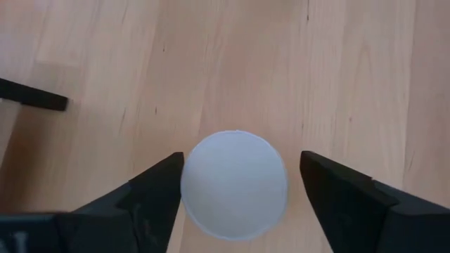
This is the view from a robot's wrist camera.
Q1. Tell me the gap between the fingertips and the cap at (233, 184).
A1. Around 2.0 centimeters

